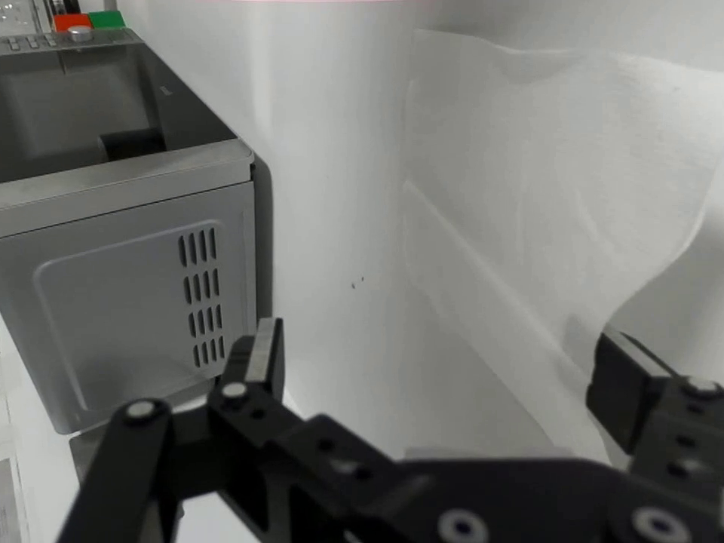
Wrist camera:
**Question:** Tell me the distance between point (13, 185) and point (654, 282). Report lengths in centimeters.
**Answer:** approx. 43.8 centimeters

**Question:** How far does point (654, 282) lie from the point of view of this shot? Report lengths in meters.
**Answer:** approx. 0.216 meters

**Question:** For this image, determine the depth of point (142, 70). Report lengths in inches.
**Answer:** approx. 24.8 inches

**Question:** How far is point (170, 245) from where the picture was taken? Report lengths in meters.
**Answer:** approx. 0.469 meters

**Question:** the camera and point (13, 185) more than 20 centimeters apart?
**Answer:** yes

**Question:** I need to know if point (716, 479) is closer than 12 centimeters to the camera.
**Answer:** yes

